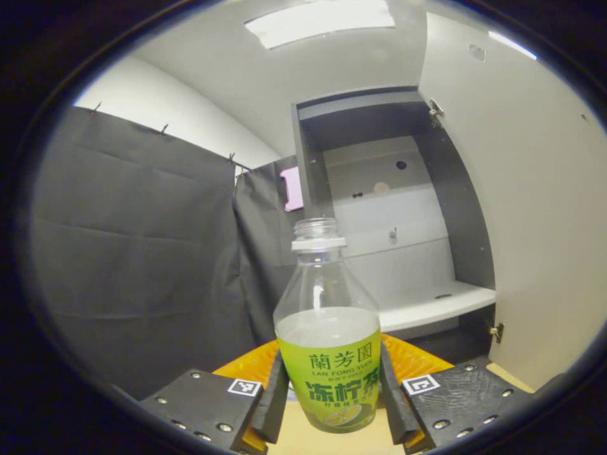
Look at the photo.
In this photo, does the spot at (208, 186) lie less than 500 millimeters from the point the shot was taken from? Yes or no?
no
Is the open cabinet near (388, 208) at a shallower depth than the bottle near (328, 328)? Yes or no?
no
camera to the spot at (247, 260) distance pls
The picture puts the spot at (247, 260) at a depth of 1183 millimeters.
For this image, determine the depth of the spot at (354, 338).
The spot at (354, 338) is at a depth of 83 millimeters.
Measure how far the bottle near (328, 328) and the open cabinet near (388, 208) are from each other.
The bottle near (328, 328) and the open cabinet near (388, 208) sit about 643 millimeters from each other.
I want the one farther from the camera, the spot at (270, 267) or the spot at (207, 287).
In this photo, of the spot at (270, 267) and the spot at (207, 287), the more distant one is the spot at (270, 267).
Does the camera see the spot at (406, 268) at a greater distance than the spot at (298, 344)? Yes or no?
yes
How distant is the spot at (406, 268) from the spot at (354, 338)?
The Euclidean distance from the spot at (354, 338) to the spot at (406, 268) measures 608 millimeters.
